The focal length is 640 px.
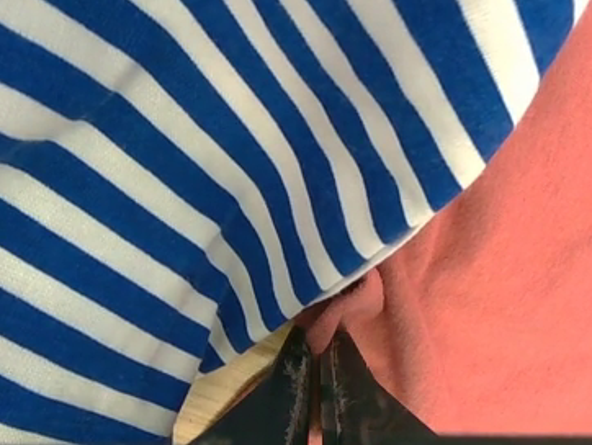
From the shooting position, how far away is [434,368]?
160 millimetres

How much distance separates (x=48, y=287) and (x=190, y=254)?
0.075ft

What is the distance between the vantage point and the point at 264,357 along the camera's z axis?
0.155 m

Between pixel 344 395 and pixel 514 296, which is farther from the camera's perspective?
pixel 514 296

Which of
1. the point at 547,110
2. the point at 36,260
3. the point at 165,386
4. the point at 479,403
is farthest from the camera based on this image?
the point at 479,403

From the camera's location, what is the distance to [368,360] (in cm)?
15.9

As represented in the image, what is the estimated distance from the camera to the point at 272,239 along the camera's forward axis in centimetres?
11.6

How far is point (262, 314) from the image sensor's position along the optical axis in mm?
132

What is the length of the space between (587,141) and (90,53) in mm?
121

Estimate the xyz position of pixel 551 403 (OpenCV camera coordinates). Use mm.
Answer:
(71, 50, 171)

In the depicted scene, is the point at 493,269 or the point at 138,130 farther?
the point at 493,269

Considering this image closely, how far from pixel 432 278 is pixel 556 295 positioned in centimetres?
3.6

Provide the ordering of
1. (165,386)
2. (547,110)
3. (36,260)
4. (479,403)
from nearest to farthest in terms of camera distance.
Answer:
(36,260), (165,386), (547,110), (479,403)

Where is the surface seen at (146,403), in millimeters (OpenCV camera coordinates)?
(-24, 29, 101)

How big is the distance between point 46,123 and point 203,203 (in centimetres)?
3.3

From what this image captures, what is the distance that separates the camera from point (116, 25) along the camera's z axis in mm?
75

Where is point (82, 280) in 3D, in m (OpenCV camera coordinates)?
(-0.029, 0.008, 0.089)

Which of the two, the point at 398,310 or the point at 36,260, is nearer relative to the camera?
the point at 36,260

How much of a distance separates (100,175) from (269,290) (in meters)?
0.049

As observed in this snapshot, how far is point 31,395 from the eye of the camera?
3.35 inches

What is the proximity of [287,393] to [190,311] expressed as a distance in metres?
0.021

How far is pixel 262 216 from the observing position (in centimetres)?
11.2

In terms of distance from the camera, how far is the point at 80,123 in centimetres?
8.1
